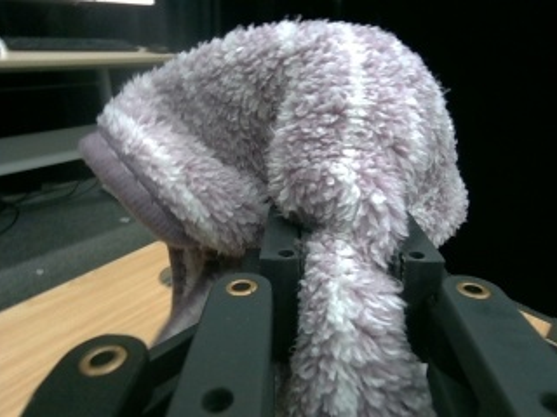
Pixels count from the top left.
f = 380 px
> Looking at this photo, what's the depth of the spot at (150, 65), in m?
1.486 meters.
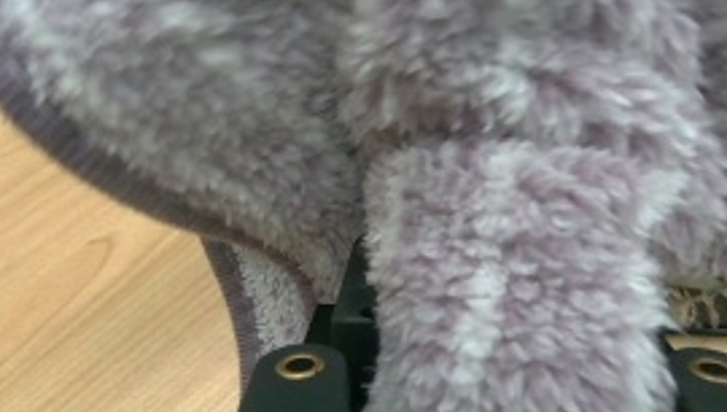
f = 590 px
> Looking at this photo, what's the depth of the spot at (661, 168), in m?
0.077 meters.
